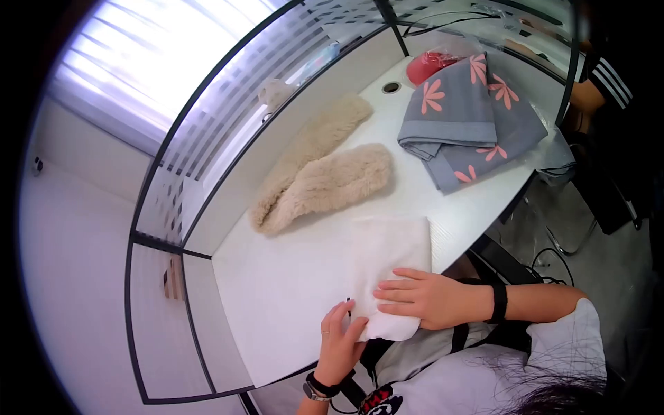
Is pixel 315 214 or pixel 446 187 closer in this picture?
pixel 446 187

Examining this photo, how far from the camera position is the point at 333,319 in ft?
1.12

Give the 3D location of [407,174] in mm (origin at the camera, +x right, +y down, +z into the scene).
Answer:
(125, -94, 403)

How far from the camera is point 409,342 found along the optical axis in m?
0.39

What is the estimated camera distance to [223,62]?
0.984 ft

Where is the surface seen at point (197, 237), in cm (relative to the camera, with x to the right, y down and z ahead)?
(-62.7, 6.5, 75.2)

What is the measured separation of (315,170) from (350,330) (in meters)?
0.34

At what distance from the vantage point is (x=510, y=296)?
227 mm

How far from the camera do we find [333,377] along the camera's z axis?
32.4 centimetres

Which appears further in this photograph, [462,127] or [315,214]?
[315,214]

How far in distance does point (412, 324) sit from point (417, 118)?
38.0cm

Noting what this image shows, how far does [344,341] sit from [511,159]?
0.44m

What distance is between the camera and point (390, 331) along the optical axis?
0.29m

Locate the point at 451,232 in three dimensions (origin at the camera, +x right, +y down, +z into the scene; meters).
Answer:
(0.186, 0.019, 0.335)

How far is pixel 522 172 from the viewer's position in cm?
27.3

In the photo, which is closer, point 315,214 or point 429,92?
point 429,92

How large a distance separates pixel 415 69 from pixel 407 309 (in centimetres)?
52.0

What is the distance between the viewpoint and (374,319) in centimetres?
32.8

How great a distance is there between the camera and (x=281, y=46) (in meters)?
1.98

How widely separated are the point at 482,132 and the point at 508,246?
2.874ft

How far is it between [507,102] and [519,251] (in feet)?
2.75
